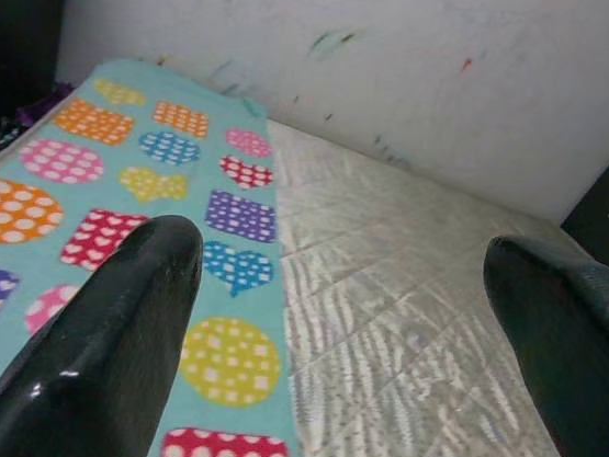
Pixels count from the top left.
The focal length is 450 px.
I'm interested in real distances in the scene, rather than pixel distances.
The distance of the point at <243, 232> from the point at <220, 301> is about 17.8 cm.
Measured point to point, the point at <101, 69> and the point at <584, 358> are 113.0 cm apart.
Of the point at <220, 301> and the point at <584, 358>, the camera is farther from the point at <220, 301>.
The point at <243, 232> appears at a camera distance of 75.5 cm.
The image puts the point at <424, 453> at a depth of 53.8 cm.
Of the point at <101, 69> and the point at <255, 362>, the one nearer the lens is the point at <255, 362>.
The estimated distance from the point at <424, 453> to the point at <225, 31> is 107.5 cm.
Looking through the camera, the point at <225, 31> is about 117.0 cm away.
